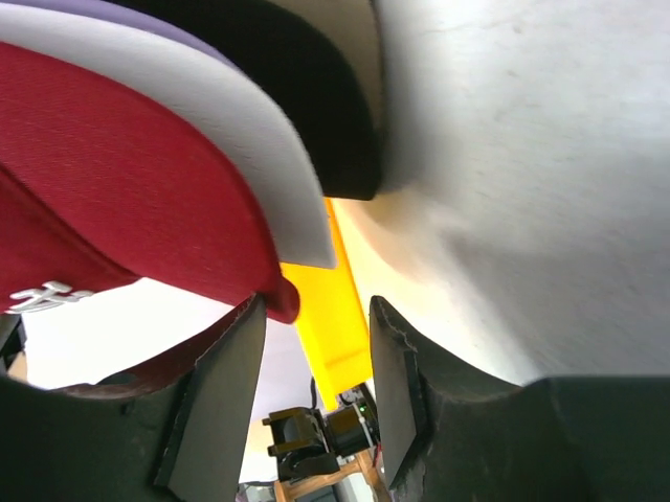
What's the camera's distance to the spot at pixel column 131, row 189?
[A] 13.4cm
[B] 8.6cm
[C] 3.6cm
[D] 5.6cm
[A]
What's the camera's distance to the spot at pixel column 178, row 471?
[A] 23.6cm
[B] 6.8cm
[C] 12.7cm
[B]
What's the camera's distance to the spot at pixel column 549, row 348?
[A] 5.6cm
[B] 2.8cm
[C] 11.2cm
[C]
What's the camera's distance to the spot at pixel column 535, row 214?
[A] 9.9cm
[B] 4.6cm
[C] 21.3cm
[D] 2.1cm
[A]
